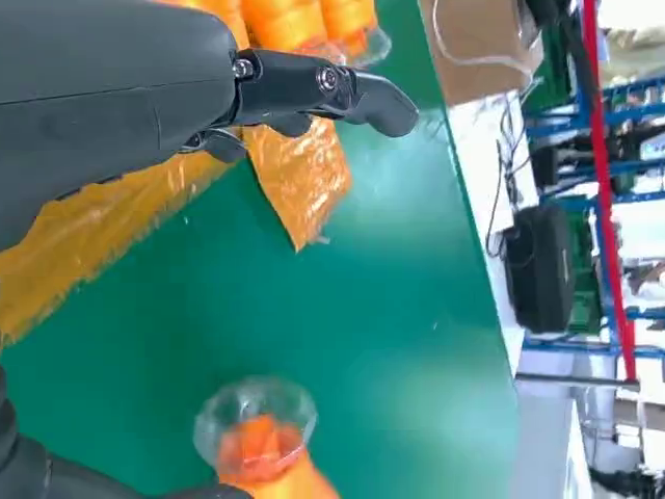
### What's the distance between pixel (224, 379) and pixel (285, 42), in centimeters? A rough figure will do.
26 cm

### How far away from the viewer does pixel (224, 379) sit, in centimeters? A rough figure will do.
33 cm

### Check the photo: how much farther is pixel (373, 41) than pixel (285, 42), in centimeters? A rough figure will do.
8 cm

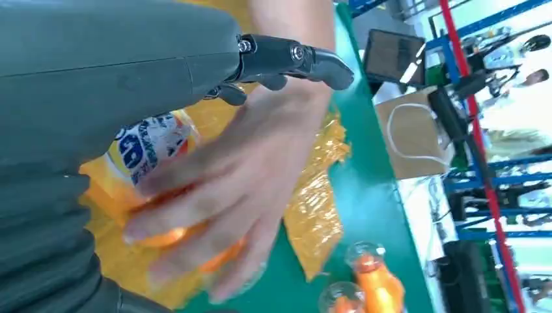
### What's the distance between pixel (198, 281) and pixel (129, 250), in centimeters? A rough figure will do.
7 cm

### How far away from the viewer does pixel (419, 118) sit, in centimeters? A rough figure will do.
65 cm

